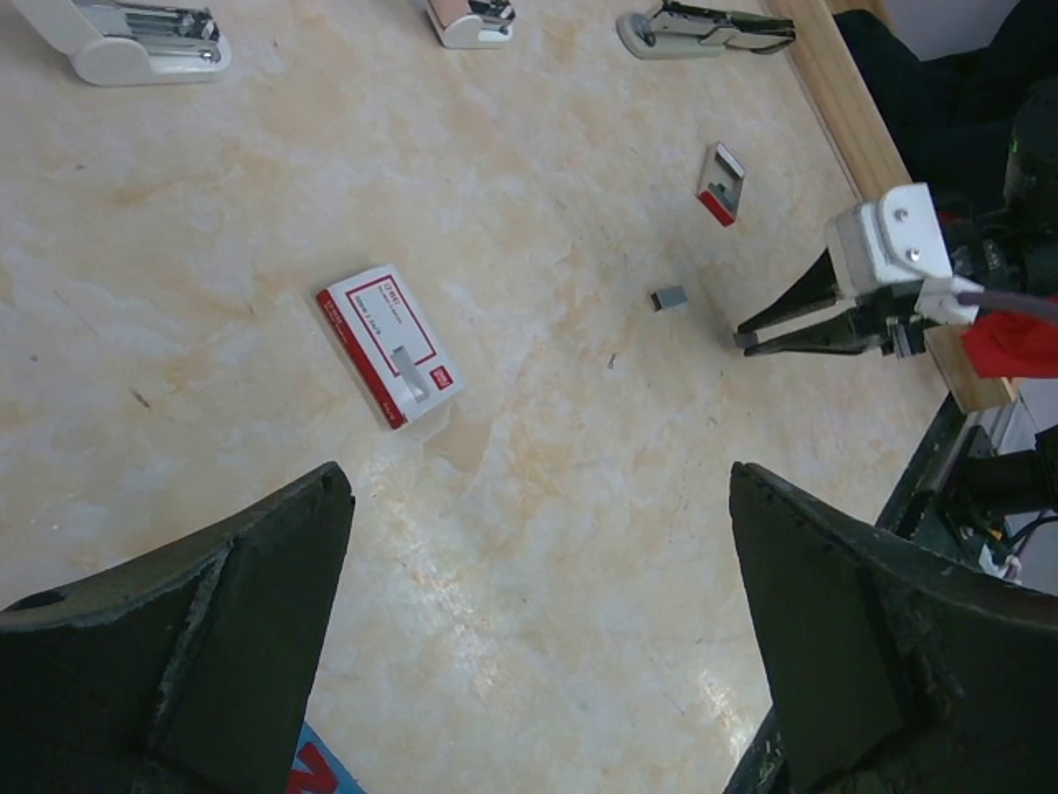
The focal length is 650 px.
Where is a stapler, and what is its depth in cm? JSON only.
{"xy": [116, 42], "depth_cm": 24.0}
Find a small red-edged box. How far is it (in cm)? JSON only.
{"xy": [409, 373], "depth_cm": 29.0}
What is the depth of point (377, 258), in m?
0.312
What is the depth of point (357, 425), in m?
0.282
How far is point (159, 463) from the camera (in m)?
0.230
